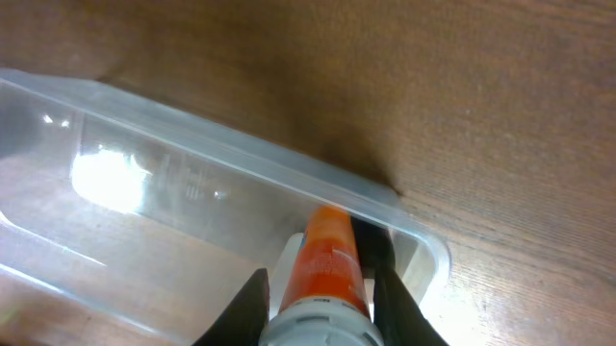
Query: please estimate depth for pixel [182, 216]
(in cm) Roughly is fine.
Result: 29
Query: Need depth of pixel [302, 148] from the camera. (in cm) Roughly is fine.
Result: 26
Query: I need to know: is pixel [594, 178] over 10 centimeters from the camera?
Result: yes
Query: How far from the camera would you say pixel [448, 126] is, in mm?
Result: 239
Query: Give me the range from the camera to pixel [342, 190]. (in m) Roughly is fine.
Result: 0.26
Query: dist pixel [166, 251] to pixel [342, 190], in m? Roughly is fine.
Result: 0.18
